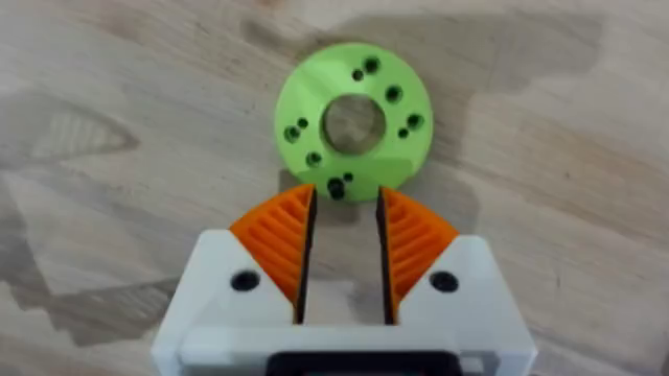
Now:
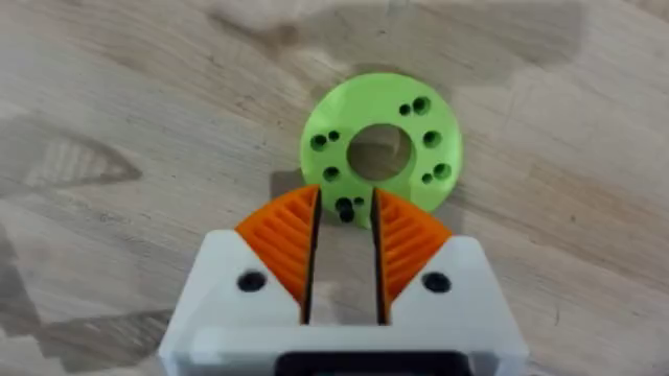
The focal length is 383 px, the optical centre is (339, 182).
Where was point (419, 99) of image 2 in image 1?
moved
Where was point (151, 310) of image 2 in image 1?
[153, 281]
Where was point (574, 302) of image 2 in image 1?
[575, 264]
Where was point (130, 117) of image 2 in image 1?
[125, 87]
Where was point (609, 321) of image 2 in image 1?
[614, 283]
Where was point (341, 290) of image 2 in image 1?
[335, 256]
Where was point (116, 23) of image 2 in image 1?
out of view
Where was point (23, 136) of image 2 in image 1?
[29, 109]
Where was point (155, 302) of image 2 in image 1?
[157, 272]
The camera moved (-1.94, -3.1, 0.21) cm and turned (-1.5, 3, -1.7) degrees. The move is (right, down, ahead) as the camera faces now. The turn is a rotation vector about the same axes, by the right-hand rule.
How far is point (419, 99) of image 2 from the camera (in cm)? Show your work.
Same point in image 1: it moved, so can't triangulate
Estimated depth ~ 21.3 cm
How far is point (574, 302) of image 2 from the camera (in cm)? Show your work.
Same point in image 1: (575, 264)
Lens distortion: small
With the camera's turn undone = (575, 264) rotated by (1.5, -3, 1.7) degrees = (545, 258)
Disparity in y = 258 - 302 = -44 px
Pixels from centre = 258 - 182 = 76 px
Depth = (focal length * move down - pixels from centre * move ahead) / disparity = (383 * (-3.1) - 76 * 0.21) / (-44) = (-1187.3 - 15.96) / (-44) = -1203.26 / (-44) = 27.3 cm
